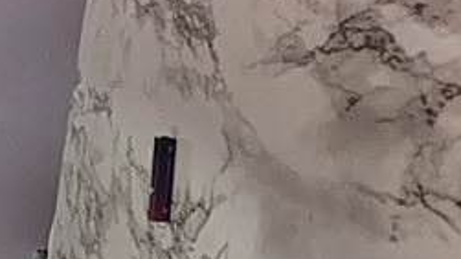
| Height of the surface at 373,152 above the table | 0.0 cm |
